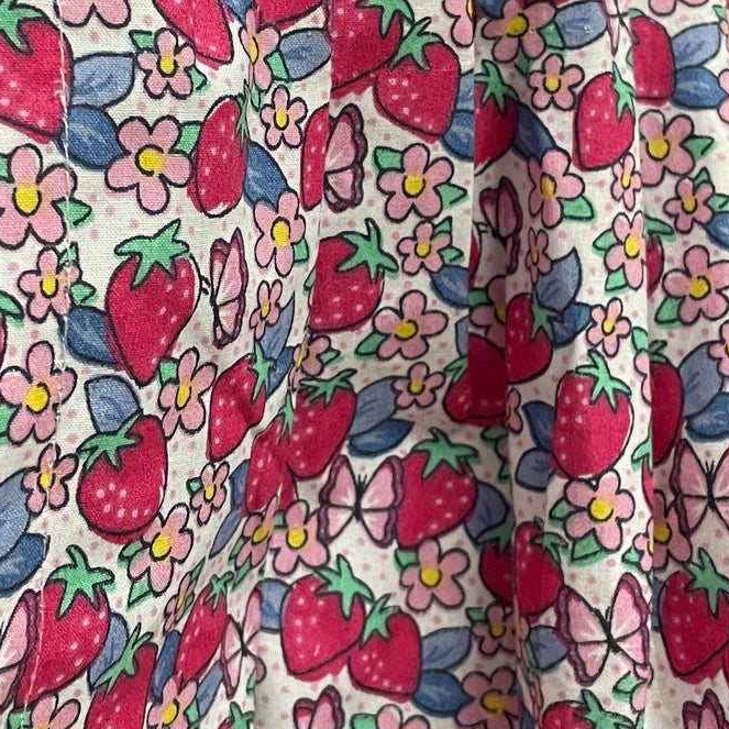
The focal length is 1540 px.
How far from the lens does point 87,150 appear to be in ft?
1.10

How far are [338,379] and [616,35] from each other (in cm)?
12

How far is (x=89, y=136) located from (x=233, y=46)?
0.04m

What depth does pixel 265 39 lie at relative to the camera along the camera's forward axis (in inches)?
14.8

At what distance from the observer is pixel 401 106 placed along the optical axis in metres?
0.40

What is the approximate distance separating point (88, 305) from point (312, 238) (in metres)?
0.08

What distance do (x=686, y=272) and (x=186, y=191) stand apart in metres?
0.16

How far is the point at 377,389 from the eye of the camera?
443 millimetres

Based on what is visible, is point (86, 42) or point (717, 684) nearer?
point (86, 42)

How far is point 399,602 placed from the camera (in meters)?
0.46

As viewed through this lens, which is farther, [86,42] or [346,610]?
[346,610]

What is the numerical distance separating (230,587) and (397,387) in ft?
0.25

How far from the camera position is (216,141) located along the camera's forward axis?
354 millimetres

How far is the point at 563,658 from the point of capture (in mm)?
425

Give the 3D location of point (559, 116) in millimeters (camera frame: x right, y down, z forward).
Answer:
(51, -65, 403)

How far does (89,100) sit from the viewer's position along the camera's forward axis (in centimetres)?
33

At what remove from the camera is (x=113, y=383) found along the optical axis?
35cm

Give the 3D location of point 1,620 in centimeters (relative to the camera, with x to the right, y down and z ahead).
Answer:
(-8, 5, 34)

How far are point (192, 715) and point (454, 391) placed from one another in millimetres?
118

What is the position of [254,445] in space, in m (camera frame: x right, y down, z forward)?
(-0.03, 0.02, 0.40)

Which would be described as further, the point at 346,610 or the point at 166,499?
the point at 346,610
